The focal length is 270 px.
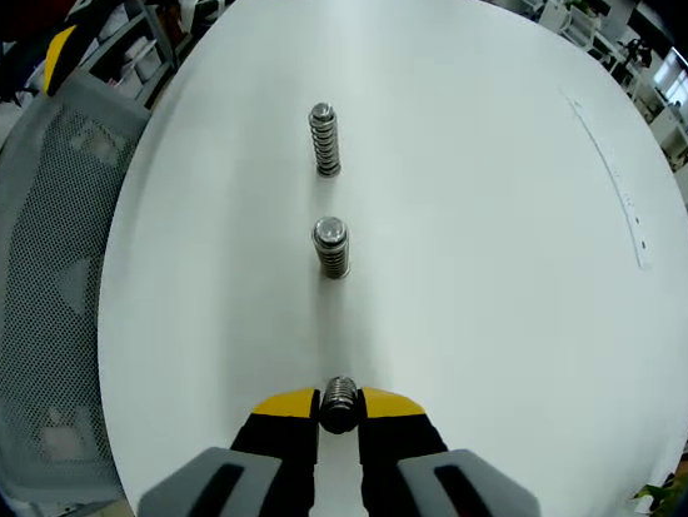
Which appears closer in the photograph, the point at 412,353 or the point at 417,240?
the point at 412,353

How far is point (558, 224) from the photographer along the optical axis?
0.17m

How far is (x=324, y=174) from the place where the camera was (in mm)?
182

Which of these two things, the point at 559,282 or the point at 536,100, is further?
the point at 536,100

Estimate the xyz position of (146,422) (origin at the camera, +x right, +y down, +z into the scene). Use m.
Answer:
(-0.150, 0.124, 0.129)

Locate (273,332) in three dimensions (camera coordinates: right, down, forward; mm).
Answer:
(-43, 45, 152)

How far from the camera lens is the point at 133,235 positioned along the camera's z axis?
0.569 feet

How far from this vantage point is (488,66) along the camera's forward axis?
241mm

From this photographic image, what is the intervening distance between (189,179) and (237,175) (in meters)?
0.05

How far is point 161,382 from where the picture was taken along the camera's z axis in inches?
5.51

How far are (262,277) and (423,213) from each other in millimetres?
116

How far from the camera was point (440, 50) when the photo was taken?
0.808 feet

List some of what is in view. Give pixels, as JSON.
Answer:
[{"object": "mesh chair", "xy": [48, 271]}]

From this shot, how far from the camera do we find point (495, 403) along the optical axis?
135mm

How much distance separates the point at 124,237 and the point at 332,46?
30.6 centimetres

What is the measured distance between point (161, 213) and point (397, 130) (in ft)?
0.68

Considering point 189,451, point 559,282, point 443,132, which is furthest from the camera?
point 443,132

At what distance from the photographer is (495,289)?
15.8 centimetres
